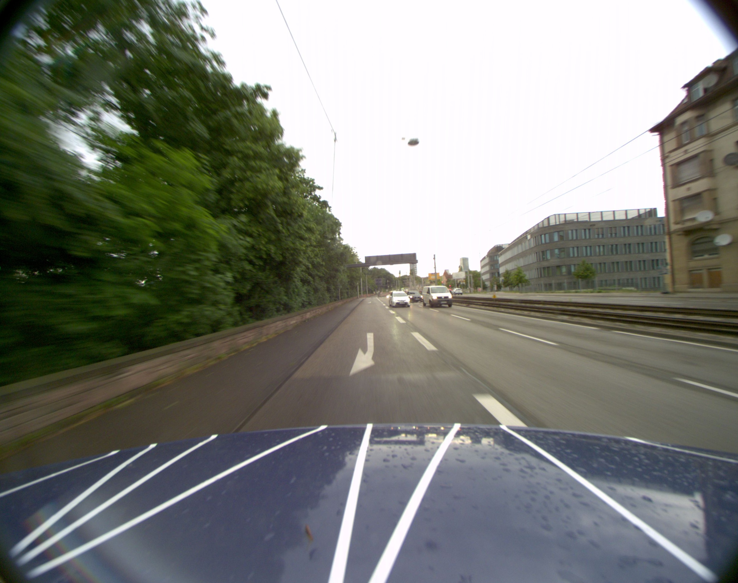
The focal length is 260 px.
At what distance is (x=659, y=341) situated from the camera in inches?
281

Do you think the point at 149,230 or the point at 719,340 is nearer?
the point at 149,230

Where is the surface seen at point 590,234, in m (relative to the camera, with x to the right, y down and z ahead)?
(46.19, -12.57, 54.34)

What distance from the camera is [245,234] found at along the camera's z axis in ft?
33.5

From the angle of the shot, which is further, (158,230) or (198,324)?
(198,324)

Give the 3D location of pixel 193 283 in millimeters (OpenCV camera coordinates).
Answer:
(-4361, -281, 6392)

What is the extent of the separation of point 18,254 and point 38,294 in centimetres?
63

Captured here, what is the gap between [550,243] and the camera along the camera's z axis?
56.0 m

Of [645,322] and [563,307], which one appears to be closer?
[645,322]

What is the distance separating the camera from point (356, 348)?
7887 millimetres

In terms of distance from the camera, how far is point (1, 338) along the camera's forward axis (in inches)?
143

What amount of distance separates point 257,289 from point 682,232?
3486 cm

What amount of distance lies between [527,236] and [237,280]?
71.1 metres

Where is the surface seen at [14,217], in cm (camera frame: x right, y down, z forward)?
(-447, -97, 325)

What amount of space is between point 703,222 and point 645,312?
1816 cm

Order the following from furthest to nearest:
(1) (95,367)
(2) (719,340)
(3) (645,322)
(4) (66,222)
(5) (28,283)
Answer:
(3) (645,322) > (2) (719,340) > (5) (28,283) > (1) (95,367) > (4) (66,222)

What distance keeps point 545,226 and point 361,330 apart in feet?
203

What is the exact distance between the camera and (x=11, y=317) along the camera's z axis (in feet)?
11.8

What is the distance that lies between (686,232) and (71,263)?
37847mm

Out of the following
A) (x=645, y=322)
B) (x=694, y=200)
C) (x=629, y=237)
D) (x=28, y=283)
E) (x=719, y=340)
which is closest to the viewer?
(x=28, y=283)

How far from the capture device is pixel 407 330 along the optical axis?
11.1m

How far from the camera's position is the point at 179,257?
758cm

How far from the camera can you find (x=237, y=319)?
9909 millimetres
